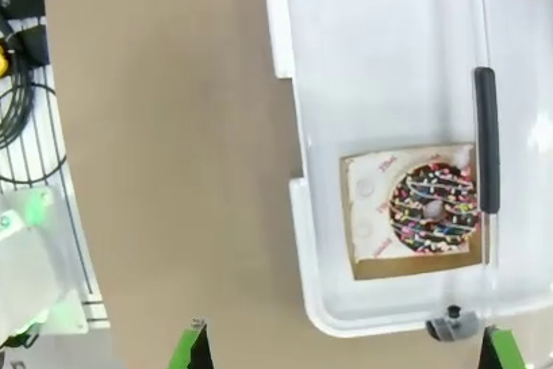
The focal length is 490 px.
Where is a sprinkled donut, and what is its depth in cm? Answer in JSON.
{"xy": [433, 202], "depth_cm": 46.5}
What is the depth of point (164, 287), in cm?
53.0
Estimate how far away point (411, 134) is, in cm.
48.0
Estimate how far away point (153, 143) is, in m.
0.483
